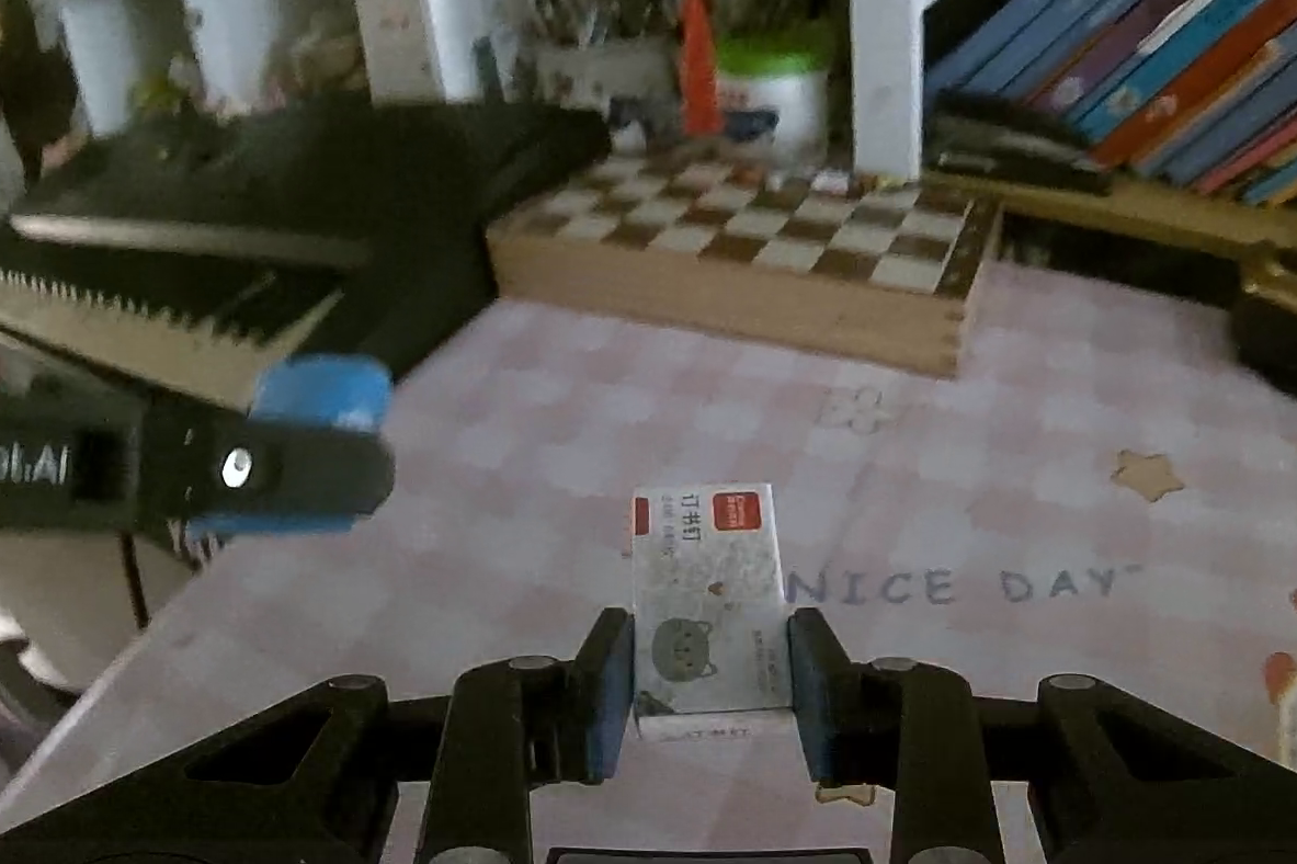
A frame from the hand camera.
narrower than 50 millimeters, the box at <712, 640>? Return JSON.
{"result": true}
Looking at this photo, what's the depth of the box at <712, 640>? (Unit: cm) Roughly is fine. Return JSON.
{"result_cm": 14}
